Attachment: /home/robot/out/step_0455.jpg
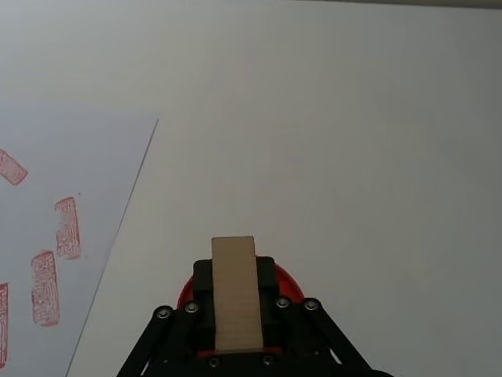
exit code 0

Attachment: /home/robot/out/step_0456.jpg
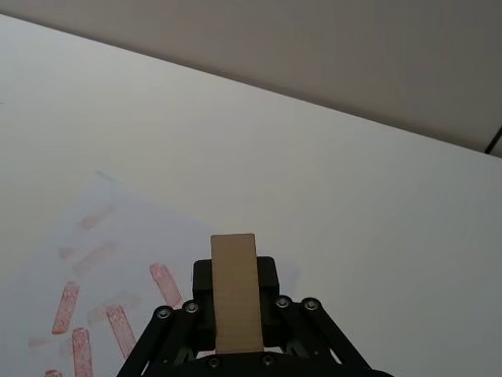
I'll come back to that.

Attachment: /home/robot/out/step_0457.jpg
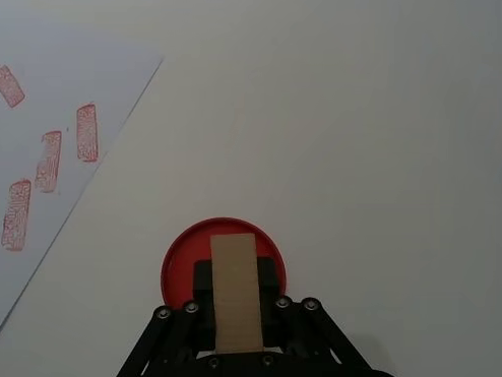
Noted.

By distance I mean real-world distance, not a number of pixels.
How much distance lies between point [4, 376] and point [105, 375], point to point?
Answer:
About 49 mm, straight-line.
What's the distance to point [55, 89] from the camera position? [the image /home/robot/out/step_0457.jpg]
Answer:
Its depth is about 254 mm.
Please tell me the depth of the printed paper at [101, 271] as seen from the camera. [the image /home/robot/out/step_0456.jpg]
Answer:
It's about 319 mm away.
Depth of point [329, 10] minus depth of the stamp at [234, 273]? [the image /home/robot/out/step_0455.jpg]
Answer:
Estimated 223 mm.
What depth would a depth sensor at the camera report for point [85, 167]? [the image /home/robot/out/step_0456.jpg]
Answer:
About 375 mm from the camera.
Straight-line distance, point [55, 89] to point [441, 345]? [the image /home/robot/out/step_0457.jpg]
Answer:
Close to 275 mm.
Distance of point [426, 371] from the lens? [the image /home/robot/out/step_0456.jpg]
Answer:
Depth: 289 mm.
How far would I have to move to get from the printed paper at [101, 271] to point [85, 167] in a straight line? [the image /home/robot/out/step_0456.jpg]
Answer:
Straight line: 111 mm.
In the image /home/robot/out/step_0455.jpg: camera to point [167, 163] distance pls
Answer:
About 260 mm.
